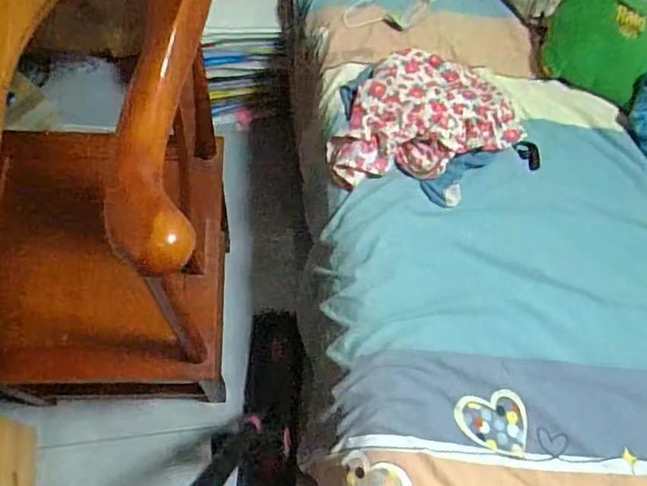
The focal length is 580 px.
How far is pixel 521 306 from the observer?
1009 millimetres

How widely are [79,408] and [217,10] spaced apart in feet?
3.21

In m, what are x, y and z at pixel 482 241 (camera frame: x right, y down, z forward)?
(0.285, -0.003, 1.032)

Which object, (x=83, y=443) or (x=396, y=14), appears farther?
(x=83, y=443)

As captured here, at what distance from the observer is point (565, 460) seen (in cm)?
89.7

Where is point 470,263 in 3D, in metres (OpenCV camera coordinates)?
(0.256, 0.035, 1.004)

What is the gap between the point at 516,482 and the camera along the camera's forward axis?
0.87 metres

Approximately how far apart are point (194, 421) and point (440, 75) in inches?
37.88

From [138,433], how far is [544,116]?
113.6 cm

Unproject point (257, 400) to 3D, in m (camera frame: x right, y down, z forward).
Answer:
(-0.160, 0.383, 1.401)

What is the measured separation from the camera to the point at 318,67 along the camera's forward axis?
116.6 cm

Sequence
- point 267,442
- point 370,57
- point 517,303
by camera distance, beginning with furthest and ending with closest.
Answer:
point 267,442
point 370,57
point 517,303

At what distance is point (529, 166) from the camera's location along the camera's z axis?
1095mm

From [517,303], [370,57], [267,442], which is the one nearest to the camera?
[517,303]

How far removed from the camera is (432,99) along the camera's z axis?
105.0 centimetres

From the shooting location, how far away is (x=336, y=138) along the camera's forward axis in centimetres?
105.5

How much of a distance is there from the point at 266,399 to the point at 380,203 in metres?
0.62

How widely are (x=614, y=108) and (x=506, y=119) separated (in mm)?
222

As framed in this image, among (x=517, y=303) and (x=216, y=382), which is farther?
(x=216, y=382)

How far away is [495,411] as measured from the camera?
919 millimetres

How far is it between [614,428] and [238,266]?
909mm

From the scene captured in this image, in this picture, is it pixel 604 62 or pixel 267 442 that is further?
pixel 267 442

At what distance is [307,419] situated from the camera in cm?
130.7
